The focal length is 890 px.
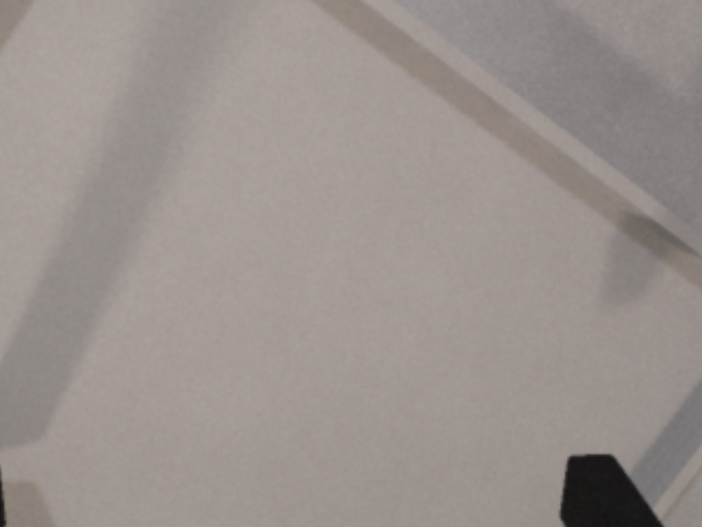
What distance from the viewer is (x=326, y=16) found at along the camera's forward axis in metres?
0.143

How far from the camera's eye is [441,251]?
6.32 inches

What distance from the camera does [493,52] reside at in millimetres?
156

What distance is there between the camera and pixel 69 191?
0.139 metres

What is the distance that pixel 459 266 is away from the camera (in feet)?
0.532

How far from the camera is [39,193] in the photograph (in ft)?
0.452
